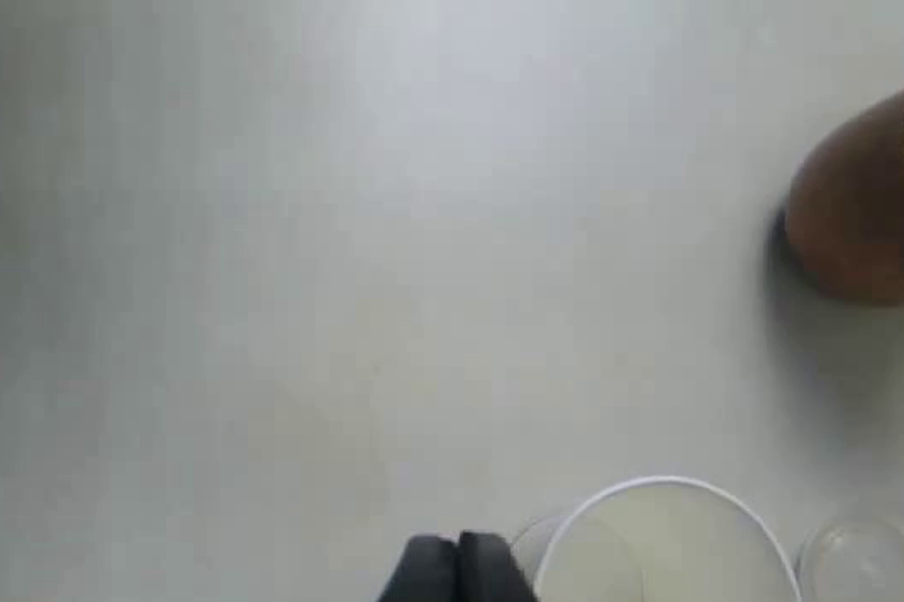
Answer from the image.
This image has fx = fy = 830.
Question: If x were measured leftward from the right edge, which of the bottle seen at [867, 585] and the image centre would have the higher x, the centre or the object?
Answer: the centre

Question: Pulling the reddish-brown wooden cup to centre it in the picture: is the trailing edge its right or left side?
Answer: right

